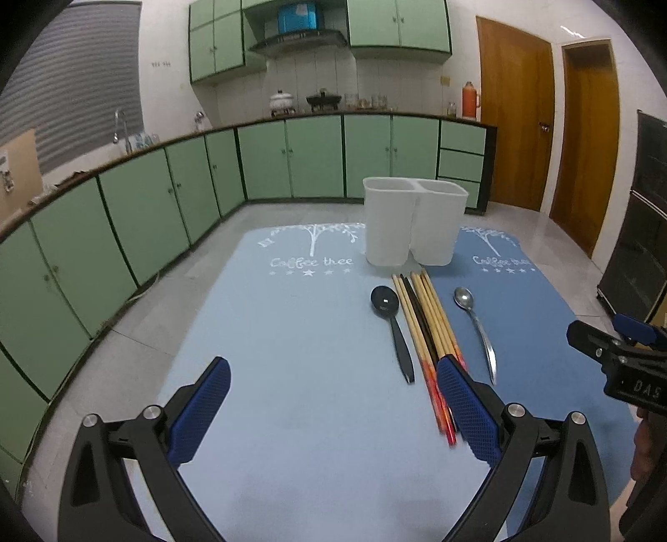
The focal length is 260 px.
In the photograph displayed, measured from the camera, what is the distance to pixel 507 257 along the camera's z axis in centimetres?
39.7

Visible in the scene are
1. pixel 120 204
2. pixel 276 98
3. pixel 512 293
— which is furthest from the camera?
pixel 276 98

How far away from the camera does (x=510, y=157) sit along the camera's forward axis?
187.3 centimetres

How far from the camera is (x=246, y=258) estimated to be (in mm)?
424

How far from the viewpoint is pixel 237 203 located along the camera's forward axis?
6.837 ft

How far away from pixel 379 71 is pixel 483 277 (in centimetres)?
234.2

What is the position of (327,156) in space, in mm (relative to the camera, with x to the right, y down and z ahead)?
(-42, -998, 1845)

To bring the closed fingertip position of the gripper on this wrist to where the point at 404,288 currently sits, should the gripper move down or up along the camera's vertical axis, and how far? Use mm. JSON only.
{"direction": "up", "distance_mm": 28}

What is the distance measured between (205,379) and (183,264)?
64.14 inches

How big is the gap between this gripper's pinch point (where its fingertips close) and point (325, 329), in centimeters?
16.1

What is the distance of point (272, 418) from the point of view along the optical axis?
8.02 inches

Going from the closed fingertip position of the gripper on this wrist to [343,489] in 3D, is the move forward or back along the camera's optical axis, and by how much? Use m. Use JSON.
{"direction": "forward", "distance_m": 0.020}

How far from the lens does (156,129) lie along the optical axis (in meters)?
1.456

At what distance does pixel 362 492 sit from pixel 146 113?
2451 millimetres

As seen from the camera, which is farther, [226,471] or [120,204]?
[120,204]

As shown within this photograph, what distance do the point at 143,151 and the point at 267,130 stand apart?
1087 millimetres

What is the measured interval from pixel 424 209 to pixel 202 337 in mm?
337

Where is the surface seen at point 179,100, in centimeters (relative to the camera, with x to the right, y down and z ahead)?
(-141.6, -168.9, 158.3)

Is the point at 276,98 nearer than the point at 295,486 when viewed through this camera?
No

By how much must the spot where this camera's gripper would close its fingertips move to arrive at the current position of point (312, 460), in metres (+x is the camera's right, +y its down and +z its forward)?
(-0.017, 0.110, 0.042)

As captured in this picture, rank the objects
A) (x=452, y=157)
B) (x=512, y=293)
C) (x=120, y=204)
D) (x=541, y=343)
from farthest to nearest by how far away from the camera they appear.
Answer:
(x=452, y=157)
(x=120, y=204)
(x=512, y=293)
(x=541, y=343)

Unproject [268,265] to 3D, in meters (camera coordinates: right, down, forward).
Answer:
(-0.104, -0.029, 0.405)

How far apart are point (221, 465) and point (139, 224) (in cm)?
143.2

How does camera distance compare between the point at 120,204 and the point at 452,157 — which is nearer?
the point at 120,204

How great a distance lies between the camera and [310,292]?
347 mm

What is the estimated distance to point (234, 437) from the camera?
0.187 m

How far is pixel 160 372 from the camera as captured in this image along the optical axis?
0.800m
